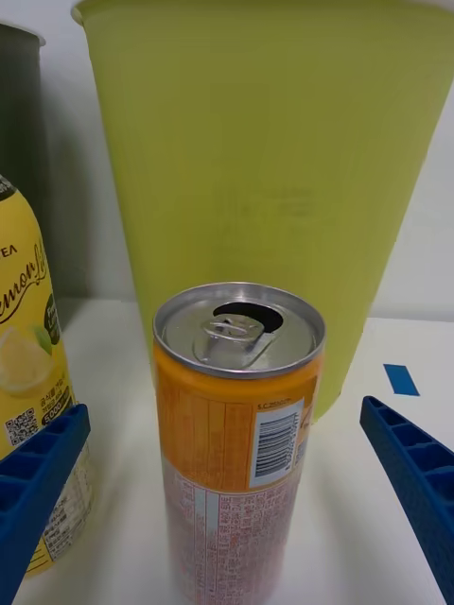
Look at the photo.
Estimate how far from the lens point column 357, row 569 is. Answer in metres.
The camera is 0.175 metres from point column 357, row 569.
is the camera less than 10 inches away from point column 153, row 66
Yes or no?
Yes.
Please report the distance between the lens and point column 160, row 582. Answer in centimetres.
It's 16.7 centimetres away.
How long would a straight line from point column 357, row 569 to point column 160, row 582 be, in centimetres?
roughly 9.3 centimetres
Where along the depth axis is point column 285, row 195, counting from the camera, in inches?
The depth is 6.4 inches.
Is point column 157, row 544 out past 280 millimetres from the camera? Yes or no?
No.
